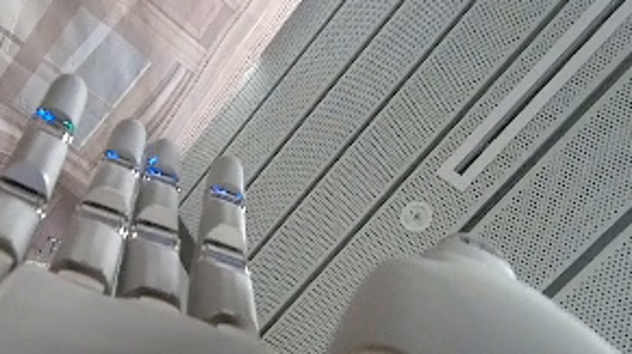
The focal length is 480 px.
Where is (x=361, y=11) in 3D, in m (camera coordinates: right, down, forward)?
(0.126, -0.487, 1.655)

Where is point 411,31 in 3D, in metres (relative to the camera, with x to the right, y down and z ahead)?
(0.253, -0.387, 1.534)

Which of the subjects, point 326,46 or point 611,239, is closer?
point 611,239

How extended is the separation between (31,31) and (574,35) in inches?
47.74

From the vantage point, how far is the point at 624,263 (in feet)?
3.669

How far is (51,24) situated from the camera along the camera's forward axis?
53.9cm

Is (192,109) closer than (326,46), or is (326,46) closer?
(192,109)

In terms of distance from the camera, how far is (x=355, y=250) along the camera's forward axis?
134.3 centimetres

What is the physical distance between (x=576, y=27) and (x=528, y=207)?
415mm

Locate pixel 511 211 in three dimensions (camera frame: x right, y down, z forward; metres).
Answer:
(0.410, 0.074, 1.232)

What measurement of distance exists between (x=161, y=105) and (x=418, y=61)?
98.2 cm

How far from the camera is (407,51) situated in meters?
1.514

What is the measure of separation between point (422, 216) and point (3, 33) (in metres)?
1.031

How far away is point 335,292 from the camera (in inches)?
51.94

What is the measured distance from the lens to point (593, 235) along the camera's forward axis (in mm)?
1154

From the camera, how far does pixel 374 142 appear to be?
144.4cm

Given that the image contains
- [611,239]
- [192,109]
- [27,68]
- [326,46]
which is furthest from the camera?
[326,46]

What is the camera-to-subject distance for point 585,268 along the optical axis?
3.738ft

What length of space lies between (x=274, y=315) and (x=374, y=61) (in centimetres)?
75.7

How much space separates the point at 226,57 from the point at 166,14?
0.120 meters

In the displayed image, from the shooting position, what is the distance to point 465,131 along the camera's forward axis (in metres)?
1.348

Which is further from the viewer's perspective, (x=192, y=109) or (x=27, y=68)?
(x=192, y=109)

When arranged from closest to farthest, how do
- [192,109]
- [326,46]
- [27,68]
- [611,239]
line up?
[27,68] < [192,109] < [611,239] < [326,46]
